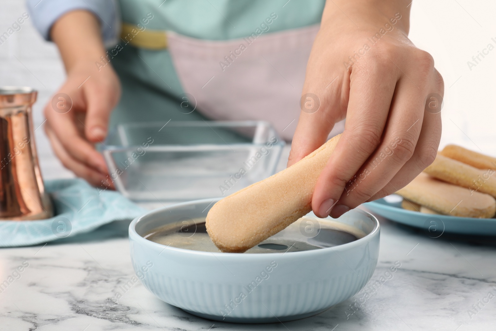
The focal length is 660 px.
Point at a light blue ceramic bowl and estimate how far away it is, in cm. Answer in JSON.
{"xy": [252, 272], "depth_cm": 35.3}
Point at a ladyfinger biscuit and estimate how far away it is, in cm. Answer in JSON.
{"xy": [267, 204], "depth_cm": 39.4}
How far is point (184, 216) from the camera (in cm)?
45.1
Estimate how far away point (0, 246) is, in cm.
51.3
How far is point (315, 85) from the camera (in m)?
0.45
